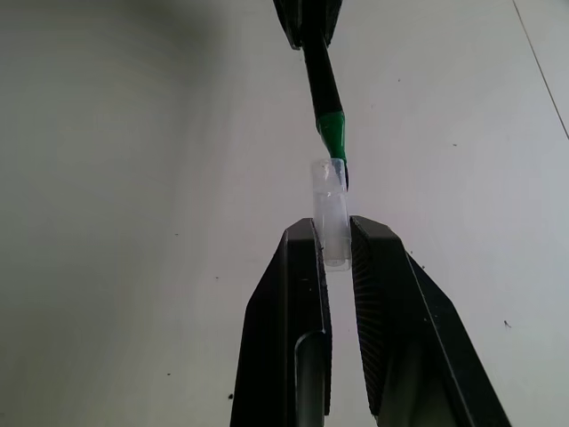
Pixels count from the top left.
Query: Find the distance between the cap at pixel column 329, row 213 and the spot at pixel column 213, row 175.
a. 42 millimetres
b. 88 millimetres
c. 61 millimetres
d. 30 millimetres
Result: b
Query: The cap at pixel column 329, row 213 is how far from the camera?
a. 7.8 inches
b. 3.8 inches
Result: b
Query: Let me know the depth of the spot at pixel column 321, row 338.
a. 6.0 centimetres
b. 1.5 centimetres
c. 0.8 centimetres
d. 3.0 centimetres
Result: a
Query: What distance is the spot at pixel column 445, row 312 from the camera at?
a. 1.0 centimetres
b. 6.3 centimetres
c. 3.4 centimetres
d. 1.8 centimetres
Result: b
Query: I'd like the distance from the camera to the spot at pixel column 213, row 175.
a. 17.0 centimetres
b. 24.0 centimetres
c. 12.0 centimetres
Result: a
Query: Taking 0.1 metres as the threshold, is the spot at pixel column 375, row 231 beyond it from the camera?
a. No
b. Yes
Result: a
